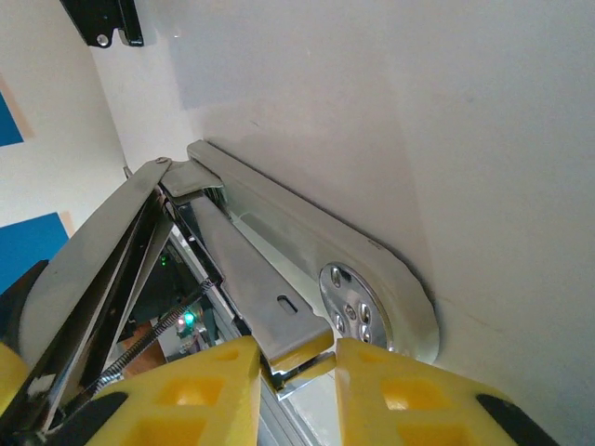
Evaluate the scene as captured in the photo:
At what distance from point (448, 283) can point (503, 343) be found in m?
0.015

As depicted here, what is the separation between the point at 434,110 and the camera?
67mm

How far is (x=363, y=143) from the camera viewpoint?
3.39 inches

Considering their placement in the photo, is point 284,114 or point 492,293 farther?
point 284,114

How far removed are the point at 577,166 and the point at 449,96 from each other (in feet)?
0.075

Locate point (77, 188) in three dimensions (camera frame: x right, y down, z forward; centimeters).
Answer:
(-37.3, -6.0, 61.9)

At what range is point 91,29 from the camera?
0.221 m

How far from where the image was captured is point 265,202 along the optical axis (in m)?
0.129

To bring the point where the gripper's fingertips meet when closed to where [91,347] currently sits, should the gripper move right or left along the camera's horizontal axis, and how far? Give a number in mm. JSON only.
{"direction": "left", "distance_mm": 63}

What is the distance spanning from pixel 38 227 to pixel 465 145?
712mm

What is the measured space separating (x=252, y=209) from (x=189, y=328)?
0.328 meters

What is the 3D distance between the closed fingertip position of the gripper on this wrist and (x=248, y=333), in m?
0.014

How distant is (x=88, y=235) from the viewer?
0.447ft

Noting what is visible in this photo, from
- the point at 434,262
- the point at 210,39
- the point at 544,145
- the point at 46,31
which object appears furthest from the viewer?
the point at 46,31

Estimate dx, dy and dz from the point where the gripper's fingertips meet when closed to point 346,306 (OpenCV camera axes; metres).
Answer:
(0.013, -0.011, 0.007)

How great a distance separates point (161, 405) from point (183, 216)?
0.318 feet

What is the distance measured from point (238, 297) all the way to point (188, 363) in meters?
0.031

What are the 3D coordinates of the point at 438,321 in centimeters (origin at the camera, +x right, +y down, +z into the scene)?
(3.3, 2.3, 8.5)

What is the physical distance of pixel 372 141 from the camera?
0.083m

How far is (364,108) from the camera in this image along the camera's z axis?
0.082m

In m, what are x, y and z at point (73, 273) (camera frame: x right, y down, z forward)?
(-0.069, 0.016, 0.113)

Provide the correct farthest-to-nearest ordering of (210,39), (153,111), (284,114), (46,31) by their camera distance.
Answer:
(46,31), (153,111), (210,39), (284,114)

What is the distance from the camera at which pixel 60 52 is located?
1.754 ft

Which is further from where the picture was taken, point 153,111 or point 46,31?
point 46,31

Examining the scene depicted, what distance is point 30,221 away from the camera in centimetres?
59.7

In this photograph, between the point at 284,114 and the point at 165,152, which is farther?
the point at 165,152

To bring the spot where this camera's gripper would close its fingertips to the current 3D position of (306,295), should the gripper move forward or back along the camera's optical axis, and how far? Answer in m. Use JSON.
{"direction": "forward", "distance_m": 0.048}
